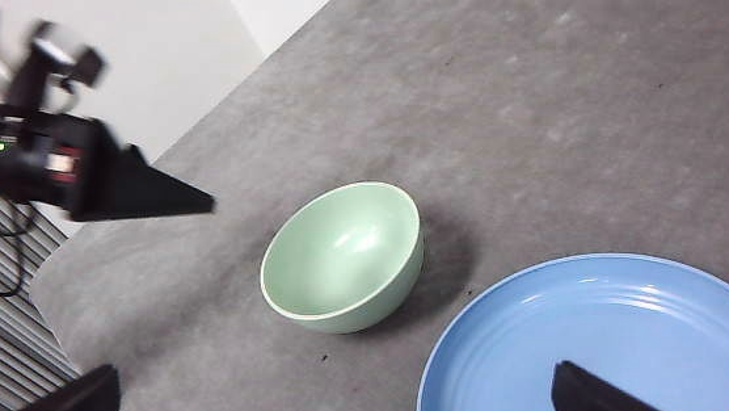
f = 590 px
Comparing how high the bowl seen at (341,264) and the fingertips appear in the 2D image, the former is higher.
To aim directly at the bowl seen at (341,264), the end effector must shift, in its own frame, down.
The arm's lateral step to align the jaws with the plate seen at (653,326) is 19 centimeters right.
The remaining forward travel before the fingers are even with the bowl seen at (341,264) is 36 centimeters.
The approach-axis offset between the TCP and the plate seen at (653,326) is 20 centimeters.
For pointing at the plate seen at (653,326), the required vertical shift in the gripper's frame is down.
